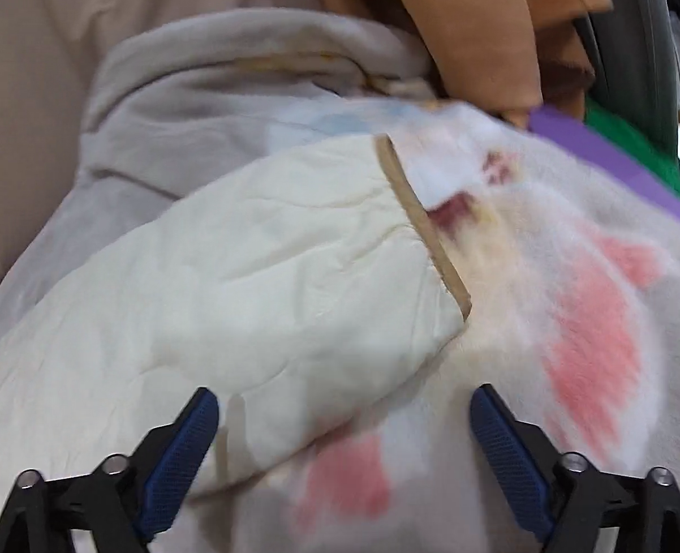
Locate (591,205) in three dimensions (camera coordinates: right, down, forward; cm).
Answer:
(11.8, -3.6, 13.2)

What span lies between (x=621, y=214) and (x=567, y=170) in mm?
39

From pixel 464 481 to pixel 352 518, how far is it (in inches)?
1.53

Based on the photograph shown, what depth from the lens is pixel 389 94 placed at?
22.0cm

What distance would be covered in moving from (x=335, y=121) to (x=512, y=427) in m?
0.190

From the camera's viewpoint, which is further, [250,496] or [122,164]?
[122,164]

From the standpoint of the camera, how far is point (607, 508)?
1.85 inches

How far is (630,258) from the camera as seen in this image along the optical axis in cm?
11.0

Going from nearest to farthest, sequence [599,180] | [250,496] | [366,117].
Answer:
[250,496]
[599,180]
[366,117]

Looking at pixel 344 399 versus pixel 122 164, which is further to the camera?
pixel 122 164

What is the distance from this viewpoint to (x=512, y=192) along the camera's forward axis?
0.503ft

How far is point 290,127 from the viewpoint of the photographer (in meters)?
0.203

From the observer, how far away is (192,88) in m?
0.219

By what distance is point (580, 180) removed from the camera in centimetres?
14.2

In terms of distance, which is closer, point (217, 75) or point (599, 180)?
point (599, 180)

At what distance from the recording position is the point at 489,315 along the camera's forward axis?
12.5cm

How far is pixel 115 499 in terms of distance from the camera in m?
0.053

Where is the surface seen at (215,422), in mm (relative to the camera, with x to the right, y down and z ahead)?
(-42, 49, 105)

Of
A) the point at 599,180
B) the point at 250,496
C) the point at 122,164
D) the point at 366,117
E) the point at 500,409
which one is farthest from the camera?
the point at 122,164

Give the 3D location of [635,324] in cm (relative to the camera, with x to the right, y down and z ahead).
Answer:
(11.2, 1.6, 9.6)

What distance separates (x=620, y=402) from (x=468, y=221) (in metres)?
0.102

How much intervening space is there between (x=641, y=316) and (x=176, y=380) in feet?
0.612

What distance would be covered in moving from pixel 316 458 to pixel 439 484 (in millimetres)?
45
